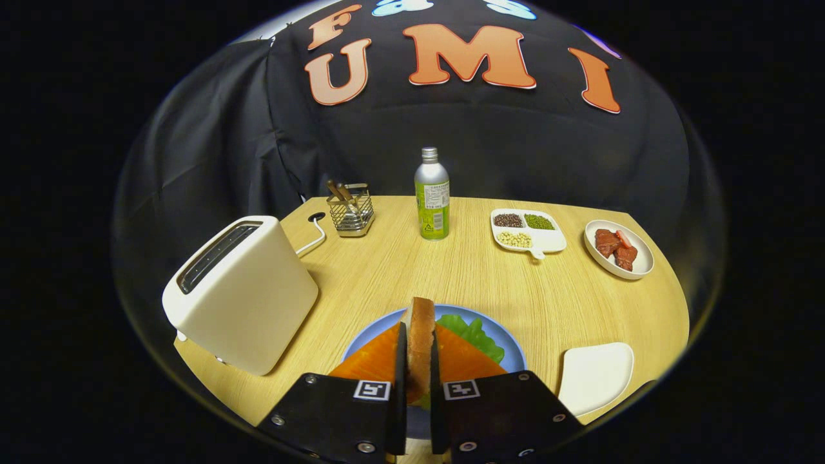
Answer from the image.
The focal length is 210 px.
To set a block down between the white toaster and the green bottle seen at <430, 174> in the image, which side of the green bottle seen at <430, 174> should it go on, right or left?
left

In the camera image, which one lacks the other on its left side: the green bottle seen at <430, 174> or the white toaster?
the white toaster

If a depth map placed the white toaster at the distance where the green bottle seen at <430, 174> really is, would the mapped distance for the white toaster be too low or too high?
too high

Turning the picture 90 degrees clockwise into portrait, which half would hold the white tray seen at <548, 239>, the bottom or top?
bottom

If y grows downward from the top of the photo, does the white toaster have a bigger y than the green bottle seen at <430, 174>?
yes

